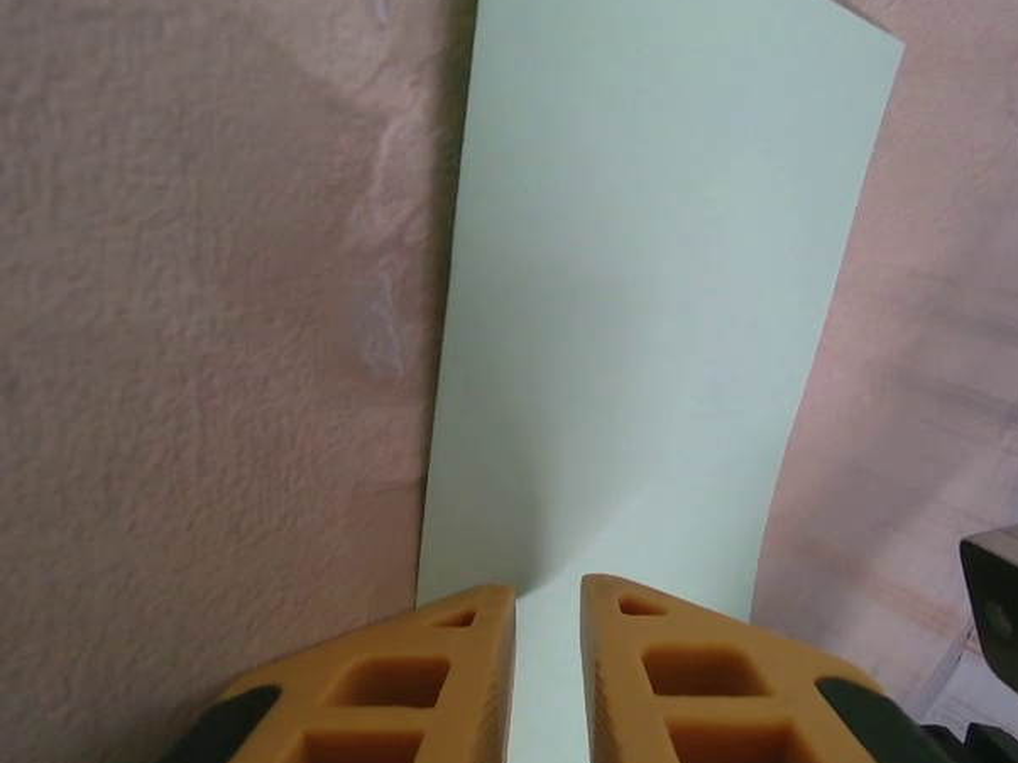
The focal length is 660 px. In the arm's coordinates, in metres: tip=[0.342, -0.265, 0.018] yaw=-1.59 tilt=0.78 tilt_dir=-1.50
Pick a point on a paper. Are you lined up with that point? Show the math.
Paper: pixel (643, 301)
Spot straight below the gripper: (528, 597)
Error right in the picture ≈ 0.019 m
Error up in the picture ≈ 0.041 m
Picture right, in the arm's axes = (cos(yaw), sin(yaw)) = (cos(-1.59), sin(-1.59)) = (-0.019, -1.000)
Picture up, in the arm's axes = (-sin(yaw), cos(yaw)) = (1.000, -0.019)
Move = error right * picture right + error up * picture up = 0.019 * (-0.019, -1.000) + 0.041 * (1.000, -0.019) = (0.041, -0.020) m
New position = tip + move = (0.342, -0.265) + (0.041, -0.020) = (0.383, -0.285) m
Distance to move = sqrt(0.041^2 + (-0.020)^2) = 0.046 m
Lined up (within 0.02 m)? 0.046 >= 0.02, so no
